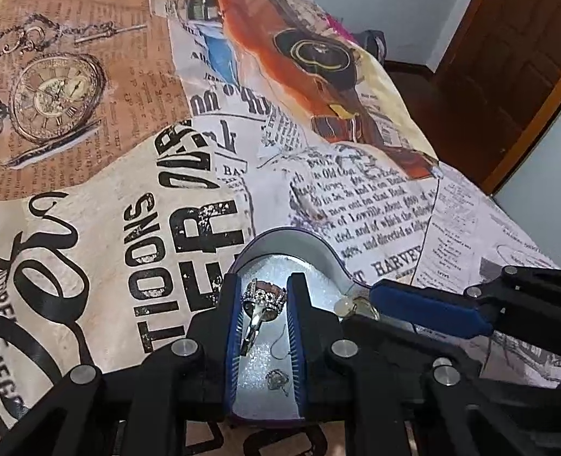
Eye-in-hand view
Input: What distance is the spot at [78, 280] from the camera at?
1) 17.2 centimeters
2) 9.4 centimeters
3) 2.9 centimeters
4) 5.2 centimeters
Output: 1
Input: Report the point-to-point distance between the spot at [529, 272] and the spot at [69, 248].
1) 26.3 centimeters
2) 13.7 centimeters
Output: 1
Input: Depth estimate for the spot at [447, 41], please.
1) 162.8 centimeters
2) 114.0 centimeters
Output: 1
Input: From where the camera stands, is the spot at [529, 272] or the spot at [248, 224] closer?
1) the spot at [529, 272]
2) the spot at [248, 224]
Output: 1
